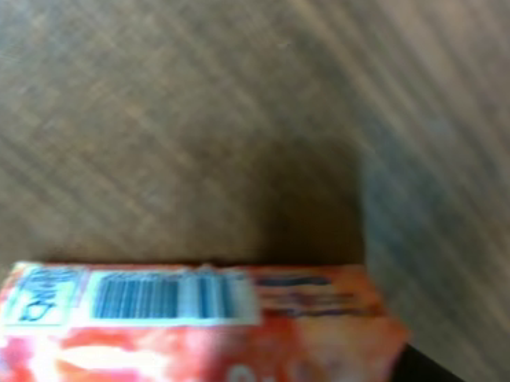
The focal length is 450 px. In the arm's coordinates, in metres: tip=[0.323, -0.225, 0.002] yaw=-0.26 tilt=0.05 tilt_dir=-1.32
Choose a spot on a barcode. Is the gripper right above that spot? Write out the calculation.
Barcode: pixel (204, 297)
Going straight down, the gripper lands at: (195, 317)
Offset right in the image ≈ 0.001 m
Offset up in the image ≈ 0.022 m
Image right, in the arm's axes = (cos(yaw), sin(yaw)) = (cos(-0.26), sin(-0.26)) = (0.966, -0.257)
Image up, in the arm's axes = (-sin(yaw), cos(yaw)) = (0.257, 0.966)
Move = offset right · image right + offset up · image up = 0.001 · (0.966, -0.257) + 0.022 · (0.257, 0.966) = (0.007, 0.021) m
Goal = tip + move = (0.323, -0.225) + (0.007, 0.021) = (0.330, -0.204) m
Length of the move = √(0.007² + 0.021²) = 0.022 m
Lined up (within 0.02 m)? 0.022 ≥ 0.02, so no
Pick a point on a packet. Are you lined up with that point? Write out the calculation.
Packet: pixel (149, 356)
Going straight down, the gripper lands at: (195, 317)
Offset right in the image ≈ -0.007 m
Offset up in the image ≈ 0.020 m, after correcting for the viewing angle (in raw pixels, the point is below the landing spot)
Image right, in the arm's axes = (cos(yaw), sin(yaw)) = (cos(-0.26), sin(-0.26)) = (0.966, -0.257)
Image up, in the arm's axes = (-sin(yaw), cos(yaw)) = (0.257, 0.966)
Move = offset right · image right + offset up · image up = -0.007 · (0.966, -0.257) + 0.020 · (0.257, 0.966) = (-0.002, 0.021) m
Goal = tip + move = (0.323, -0.225) + (-0.002, 0.021) = (0.321, -0.204) m
Length of the move = √((-0.002)² + 0.021²) = 0.021 m
Lined up (within 0.02 m)? 0.021 ≥ 0.02, so no
